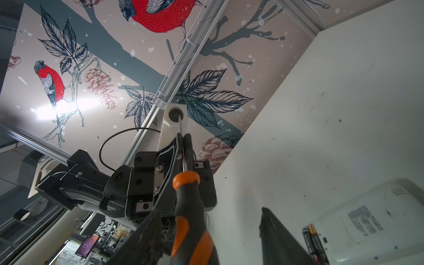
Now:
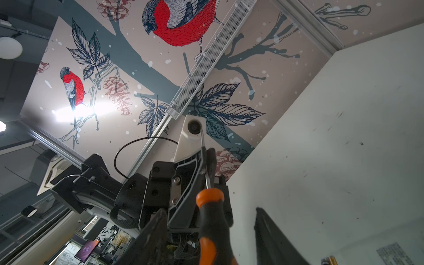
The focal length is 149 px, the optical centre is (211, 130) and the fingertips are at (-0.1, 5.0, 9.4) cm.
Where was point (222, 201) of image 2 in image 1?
[197, 183]
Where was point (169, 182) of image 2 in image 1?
[152, 171]
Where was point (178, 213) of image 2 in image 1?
[161, 198]
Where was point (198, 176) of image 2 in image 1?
[175, 161]
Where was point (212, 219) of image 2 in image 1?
[187, 199]
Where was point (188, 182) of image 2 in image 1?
[168, 168]
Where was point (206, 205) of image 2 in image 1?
[182, 187]
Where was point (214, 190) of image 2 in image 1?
[189, 172]
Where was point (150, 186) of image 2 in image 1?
[134, 176]
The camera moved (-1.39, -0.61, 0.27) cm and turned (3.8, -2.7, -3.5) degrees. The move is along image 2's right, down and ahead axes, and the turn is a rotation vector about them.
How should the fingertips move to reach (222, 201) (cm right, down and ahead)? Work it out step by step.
Same point in image 1: (197, 183)
Lens distortion: small
With the camera's turn undone = (197, 183) rotated by (-3.8, 2.7, 3.5) degrees = (200, 193)
Shift in x = 200 − 222 = -22 px
Pixels from centre = 200 − 211 = -11 px
Depth = (focal length × move right − pixels from centre × move ahead) / shift = (149 × (-1.39) − (-11) × 0.27) / (-22) = (-207.11 − (-2.97)) / (-22) = -204.14 / (-22) = 9.3 cm
Right of the camera ≈ 0.7 cm
Down from the camera ≈ 4.2 cm
Offset = (right, down, depth) − fingertips = (0.7, 4.2, 9.3) − (-0.1, 5.0, 9.4) = (0.8, -0.8, -0.1) cm
Would closing now pinch that exact spot? yes
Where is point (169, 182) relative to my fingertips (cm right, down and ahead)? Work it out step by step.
Same point in image 1: (152, 171)
Lens distortion: small, but non-square pixels can throw off triangulation
Depth ≈ 17.7 cm
Right of the camera ≈ -5.0 cm
Down from the camera ≈ 5.9 cm
Offset = (right, down, depth) − fingertips = (-5.0, 5.9, 17.7) − (-0.1, 5.0, 9.4) = (-4.9, 0.9, 8.3) cm
Would closing now pinch that exact spot? no
